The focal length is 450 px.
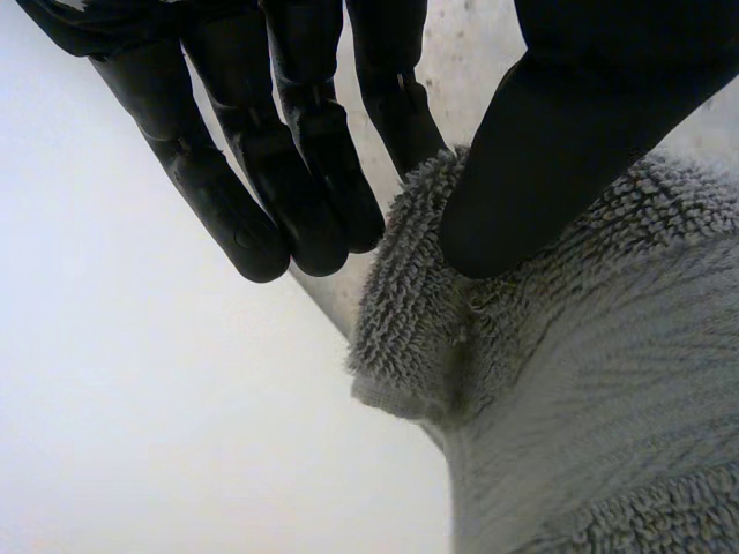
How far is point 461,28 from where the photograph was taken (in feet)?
1.761

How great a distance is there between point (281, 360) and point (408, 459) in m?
0.184

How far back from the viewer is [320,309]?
0.566m

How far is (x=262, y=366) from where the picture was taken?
53.3 cm

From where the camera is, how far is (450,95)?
531mm

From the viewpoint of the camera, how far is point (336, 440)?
51.1cm

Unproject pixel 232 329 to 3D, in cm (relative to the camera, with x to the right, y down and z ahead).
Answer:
(-16.6, 5.8, 54.4)

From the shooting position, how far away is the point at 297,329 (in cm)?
55.2

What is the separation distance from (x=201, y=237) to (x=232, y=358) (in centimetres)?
16.4

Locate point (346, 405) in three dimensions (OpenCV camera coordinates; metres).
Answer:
(-0.027, 0.144, 0.523)

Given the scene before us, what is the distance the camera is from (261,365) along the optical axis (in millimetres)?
533

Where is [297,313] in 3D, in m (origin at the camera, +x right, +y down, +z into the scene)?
(-0.090, 0.040, 0.560)

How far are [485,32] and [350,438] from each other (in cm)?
49.3

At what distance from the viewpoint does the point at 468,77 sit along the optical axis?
52.6 cm

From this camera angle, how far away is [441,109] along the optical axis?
53.4 centimetres
